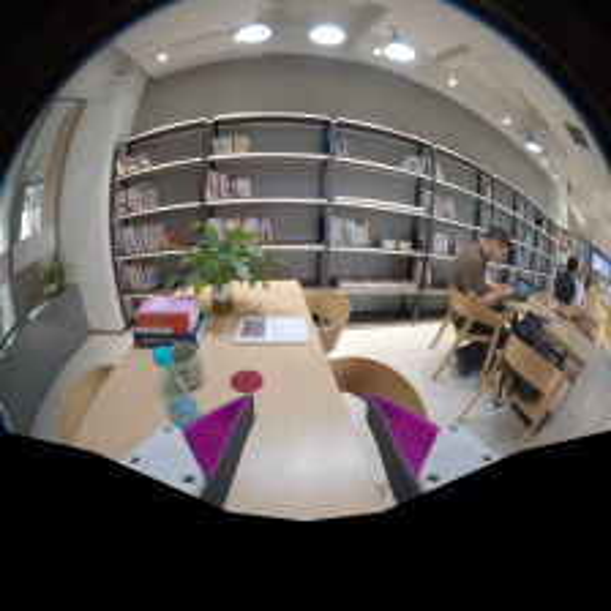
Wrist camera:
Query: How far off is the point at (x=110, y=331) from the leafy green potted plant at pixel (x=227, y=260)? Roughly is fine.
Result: 8 ft
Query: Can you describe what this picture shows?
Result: A gripper with purple ridged fingers is held over a wooden table with a plant, books, a bottle and a mug, in a room with tall bookshelves and people sitting at tables on the right.
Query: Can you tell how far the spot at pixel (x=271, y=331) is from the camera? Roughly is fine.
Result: 3 ft
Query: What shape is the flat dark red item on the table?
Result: It is round, like a flat disc.
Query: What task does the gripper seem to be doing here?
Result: The open, empty gripper seems to be getting ready to pick up or move something on the wooden table.
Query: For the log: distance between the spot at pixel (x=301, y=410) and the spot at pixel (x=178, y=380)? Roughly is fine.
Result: 1 ft
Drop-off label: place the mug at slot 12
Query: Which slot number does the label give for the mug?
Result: Slot 12
